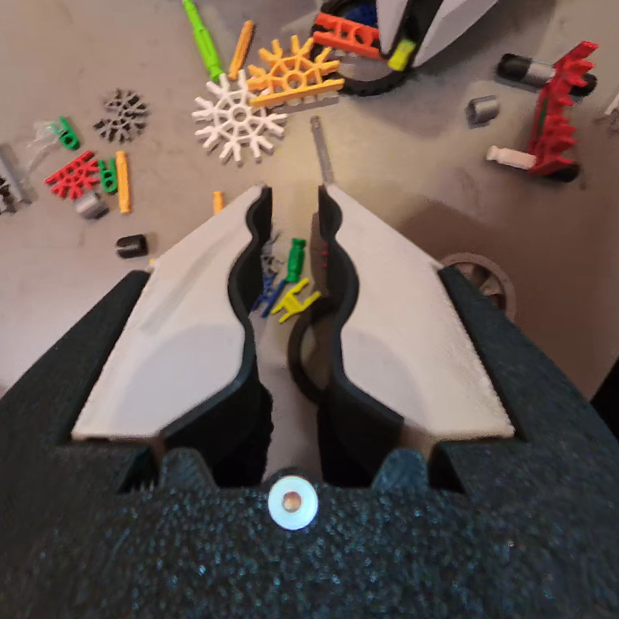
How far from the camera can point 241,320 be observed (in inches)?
3.29

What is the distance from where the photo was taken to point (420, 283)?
92 millimetres

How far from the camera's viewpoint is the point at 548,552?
5.4cm

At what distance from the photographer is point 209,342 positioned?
0.261ft

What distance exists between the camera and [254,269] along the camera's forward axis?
0.336ft

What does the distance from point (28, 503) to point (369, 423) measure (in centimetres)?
4.9

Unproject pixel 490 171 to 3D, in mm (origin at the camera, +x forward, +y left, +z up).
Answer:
(170, -75, 59)

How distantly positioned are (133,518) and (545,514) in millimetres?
51

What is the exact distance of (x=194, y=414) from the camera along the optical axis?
2.71 inches

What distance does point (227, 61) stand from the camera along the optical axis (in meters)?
0.162

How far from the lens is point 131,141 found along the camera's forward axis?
164mm

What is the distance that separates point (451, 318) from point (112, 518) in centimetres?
6.3

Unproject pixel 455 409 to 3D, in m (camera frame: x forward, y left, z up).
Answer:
(0.071, -0.023, -0.014)

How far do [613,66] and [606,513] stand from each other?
19.0 cm

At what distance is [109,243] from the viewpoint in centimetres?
16.9

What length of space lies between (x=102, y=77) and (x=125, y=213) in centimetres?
5.9

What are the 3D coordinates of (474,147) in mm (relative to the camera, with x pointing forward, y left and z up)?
(168, -69, 69)
